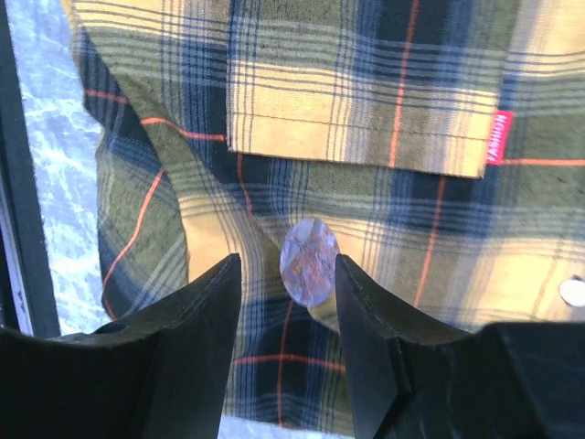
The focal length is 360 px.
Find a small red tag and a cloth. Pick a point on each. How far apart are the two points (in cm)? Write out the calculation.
Small red tag: pixel (503, 121), depth ≈ 16.4 cm
Cloth: pixel (249, 114), depth ≈ 15.3 cm
Difference in the image plane ≈ 11.5 cm
Depth difference = 16.4 − 15.3 = 1.1 cm
Distance = √(difference in the image plane² + depth difference²) = √(11.5² + 1.1²) = 11.6 cm
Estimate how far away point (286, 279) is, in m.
0.17
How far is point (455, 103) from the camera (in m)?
0.16
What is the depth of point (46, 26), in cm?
18.3
